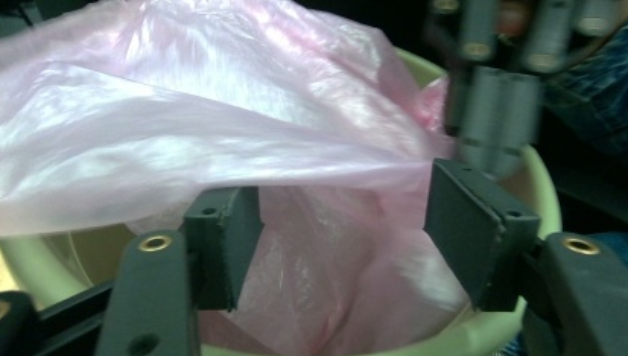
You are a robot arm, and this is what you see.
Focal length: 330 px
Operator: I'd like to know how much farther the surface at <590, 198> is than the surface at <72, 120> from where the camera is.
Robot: In this image, the surface at <590, 198> is behind the surface at <72, 120> by roughly 35.0 centimeters.
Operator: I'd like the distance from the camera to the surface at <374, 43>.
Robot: The camera sees the surface at <374, 43> at a depth of 21.3 centimeters.
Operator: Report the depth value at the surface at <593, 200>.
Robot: The surface at <593, 200> is at a depth of 46.2 centimeters.
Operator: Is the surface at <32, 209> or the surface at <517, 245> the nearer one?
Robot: Measured from the camera, the closer of the surface at <32, 209> and the surface at <517, 245> is the surface at <517, 245>.
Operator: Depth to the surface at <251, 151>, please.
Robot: From where the picture was taken, the surface at <251, 151> is about 10.5 centimeters away.
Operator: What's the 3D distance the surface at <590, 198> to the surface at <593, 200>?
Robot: Straight-line distance, the surface at <590, 198> to the surface at <593, 200>: 0.4 centimeters.
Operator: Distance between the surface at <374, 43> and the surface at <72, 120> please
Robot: Taking depth into account, the surface at <374, 43> and the surface at <72, 120> are 17.2 centimeters apart.
